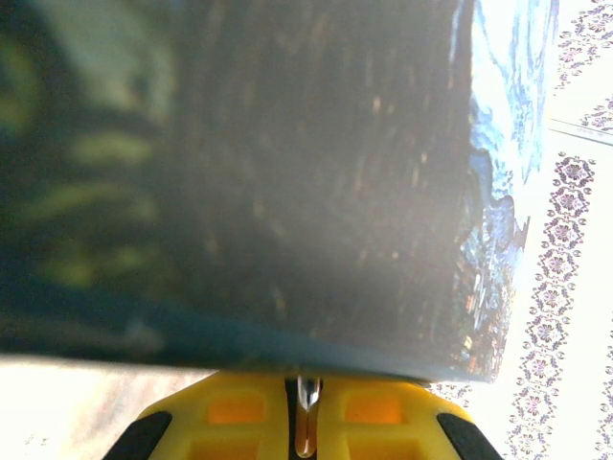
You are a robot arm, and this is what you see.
Along the viewing direction, how far away is the surface at (19,424)? Tell me briefly.

That's 121 millimeters.

From where the camera sits, does the surface at (446,408) lie nearer than the surface at (565,62)?

yes

Compute the depth of the surface at (152,398) in camera coordinates. Tell me briefly.

Around 240 millimeters.

distance camera the surface at (543,403)
Tell me briefly.

Estimated at 606 millimeters.

Say the depth of the surface at (567,340). Tell me briefly.

About 626 millimeters.

